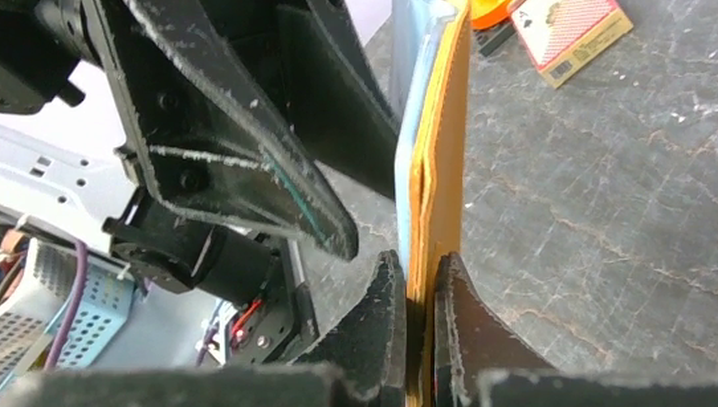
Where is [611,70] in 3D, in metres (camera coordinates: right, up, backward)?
(0.163, 0.086, -0.351)

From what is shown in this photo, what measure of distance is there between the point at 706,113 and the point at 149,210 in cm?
41.0

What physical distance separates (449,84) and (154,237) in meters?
0.401

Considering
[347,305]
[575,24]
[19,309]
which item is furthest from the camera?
[19,309]

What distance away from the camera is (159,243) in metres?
0.477

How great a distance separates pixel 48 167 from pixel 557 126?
14.97 inches

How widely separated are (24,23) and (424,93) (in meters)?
0.228

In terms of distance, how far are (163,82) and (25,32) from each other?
12.8cm

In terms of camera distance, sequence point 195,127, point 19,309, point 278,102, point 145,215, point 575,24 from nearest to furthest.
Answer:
point 195,127
point 278,102
point 575,24
point 145,215
point 19,309

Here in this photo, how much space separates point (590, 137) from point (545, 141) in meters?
0.035

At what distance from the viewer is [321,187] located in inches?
6.69

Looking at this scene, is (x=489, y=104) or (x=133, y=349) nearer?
(x=489, y=104)

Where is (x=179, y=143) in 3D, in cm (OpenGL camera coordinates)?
(-5.8, 2.0, -19.8)

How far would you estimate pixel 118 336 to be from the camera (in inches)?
33.45

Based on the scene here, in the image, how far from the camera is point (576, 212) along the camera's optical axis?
317 millimetres

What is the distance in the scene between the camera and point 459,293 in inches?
4.35

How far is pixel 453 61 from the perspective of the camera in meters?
0.126

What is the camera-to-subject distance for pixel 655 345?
0.804ft

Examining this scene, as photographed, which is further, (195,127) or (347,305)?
(347,305)

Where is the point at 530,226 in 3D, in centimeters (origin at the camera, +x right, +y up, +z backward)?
(10.6, -1.4, -34.1)

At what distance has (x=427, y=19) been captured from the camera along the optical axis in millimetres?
145

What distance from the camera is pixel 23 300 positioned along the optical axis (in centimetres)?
77.1

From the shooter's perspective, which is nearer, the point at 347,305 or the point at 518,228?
the point at 518,228
